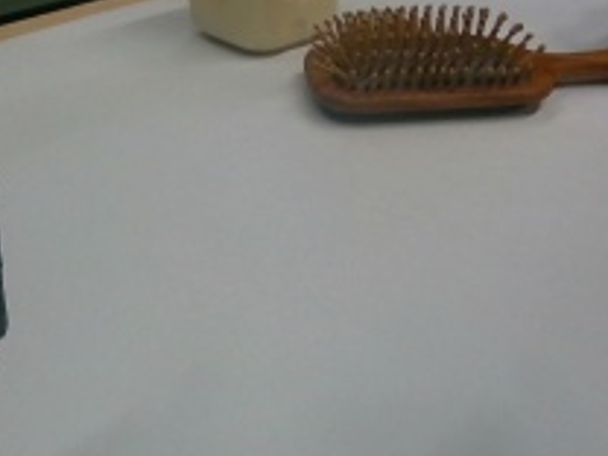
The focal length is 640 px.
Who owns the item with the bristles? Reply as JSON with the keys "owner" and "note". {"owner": null, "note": "The photo can't show who owns it."}
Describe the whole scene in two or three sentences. A wooden hairbrush lies bristles up on a plain, pale surface, near the top right of the view. Beside it, cut off by the top edge, is the lower part of a cream-coloured object. Most of the surface is empty, and a small dark shape shows at the left edge.
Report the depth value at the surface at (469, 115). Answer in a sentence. That's 0.340 metres.
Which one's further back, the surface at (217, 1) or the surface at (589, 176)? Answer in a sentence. That's the surface at (217, 1).
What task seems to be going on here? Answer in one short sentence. No clear action is under way, but the gripper may be about to handle something on the table.
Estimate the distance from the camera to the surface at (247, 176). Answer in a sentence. That's 0.290 metres.
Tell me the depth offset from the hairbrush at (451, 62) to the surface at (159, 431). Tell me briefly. Looks like -0.148 metres.
